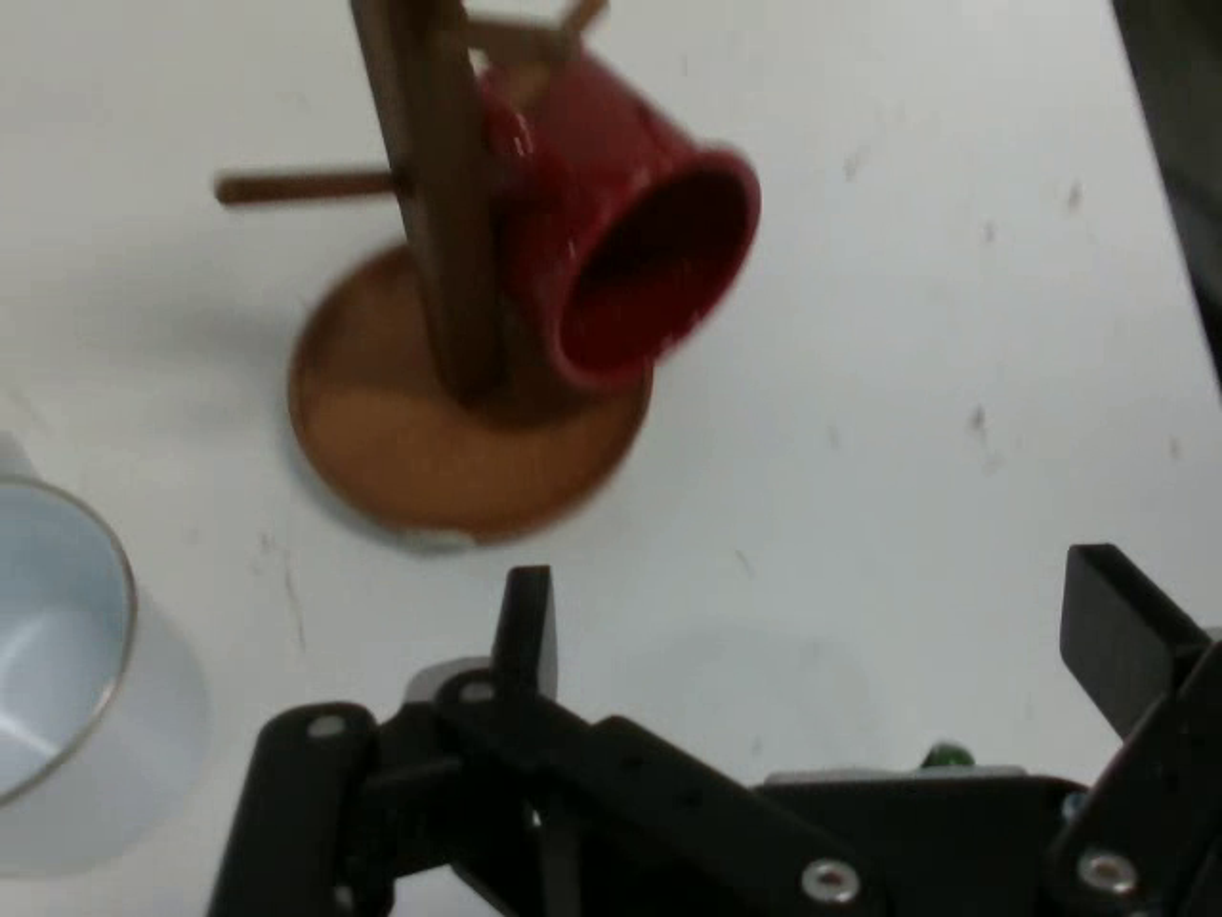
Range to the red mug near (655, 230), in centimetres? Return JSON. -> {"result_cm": 45.2}
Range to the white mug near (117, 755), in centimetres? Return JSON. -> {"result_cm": 35.4}
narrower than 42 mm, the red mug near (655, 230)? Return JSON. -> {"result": false}
